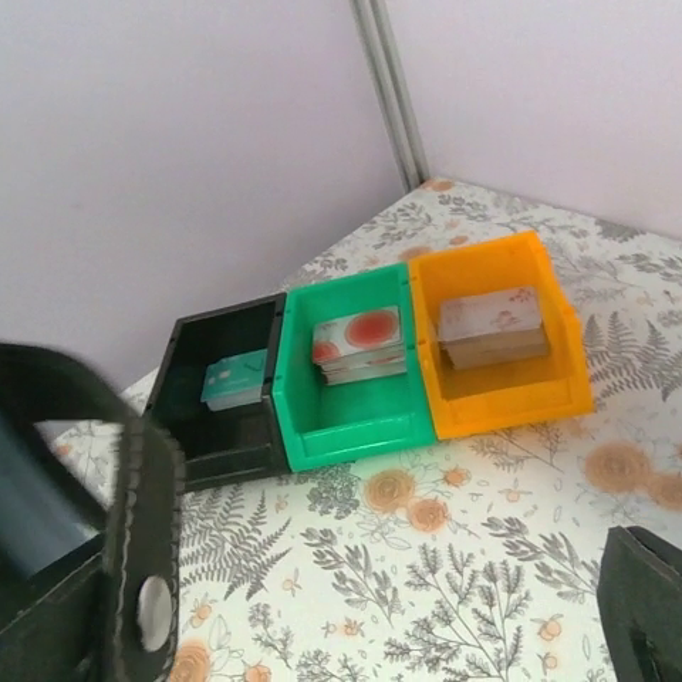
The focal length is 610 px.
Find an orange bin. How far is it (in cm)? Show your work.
Pixel: (486, 398)
Edges: (417, 348), (578, 319)
Span in pixels = √((578 - 417)² + (348 - 319)²) = 164 px
True span ≈ 12.2 cm
Distance = focal length · true span / span in pixels = 610 · 12.2 / 164 = 45.4 cm
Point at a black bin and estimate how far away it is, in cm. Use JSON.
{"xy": [245, 455], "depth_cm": 50.3}
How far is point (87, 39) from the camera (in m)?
0.582
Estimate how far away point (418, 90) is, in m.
0.784
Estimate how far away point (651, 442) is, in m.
0.448
